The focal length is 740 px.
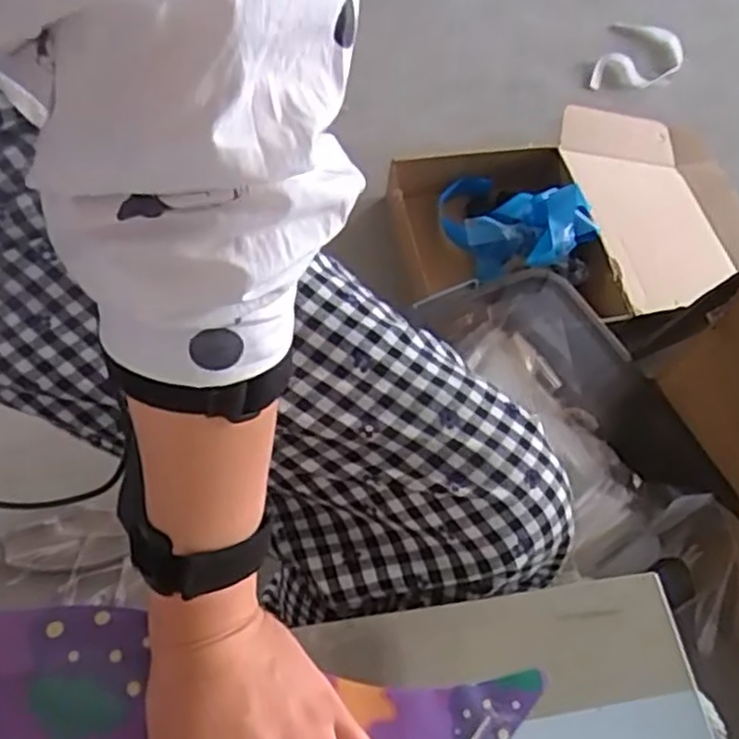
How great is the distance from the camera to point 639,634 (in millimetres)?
408

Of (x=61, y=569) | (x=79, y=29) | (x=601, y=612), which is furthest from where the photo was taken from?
(x=61, y=569)

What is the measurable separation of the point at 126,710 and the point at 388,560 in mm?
156

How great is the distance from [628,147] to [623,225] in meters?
0.18

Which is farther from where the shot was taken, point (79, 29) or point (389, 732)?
point (389, 732)

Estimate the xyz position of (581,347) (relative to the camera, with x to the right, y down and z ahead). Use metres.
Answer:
(0.254, -0.026, 0.890)

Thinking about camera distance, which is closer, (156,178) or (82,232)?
(156,178)

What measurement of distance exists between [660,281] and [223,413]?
3.150 feet

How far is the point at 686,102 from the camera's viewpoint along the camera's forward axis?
1434 millimetres

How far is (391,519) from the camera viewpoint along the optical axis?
16.74 inches

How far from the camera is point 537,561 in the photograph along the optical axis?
0.44 m

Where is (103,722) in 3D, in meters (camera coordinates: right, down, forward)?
(-0.132, 0.175, 0.367)

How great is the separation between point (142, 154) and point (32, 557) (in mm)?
752

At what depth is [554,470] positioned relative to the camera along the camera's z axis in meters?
0.42

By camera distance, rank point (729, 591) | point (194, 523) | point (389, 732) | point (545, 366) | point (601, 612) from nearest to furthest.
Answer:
point (194, 523) < point (389, 732) < point (601, 612) < point (729, 591) < point (545, 366)

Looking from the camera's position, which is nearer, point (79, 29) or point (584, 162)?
point (79, 29)

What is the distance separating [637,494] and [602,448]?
0.07 meters

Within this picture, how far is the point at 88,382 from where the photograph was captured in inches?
15.98

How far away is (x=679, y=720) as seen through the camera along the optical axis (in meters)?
0.39

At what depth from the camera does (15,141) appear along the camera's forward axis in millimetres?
398

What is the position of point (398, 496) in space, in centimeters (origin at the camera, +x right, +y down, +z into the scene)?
(1.6, 7.1, 41.6)

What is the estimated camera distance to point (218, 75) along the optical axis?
205 mm

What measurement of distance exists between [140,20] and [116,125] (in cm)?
3.0
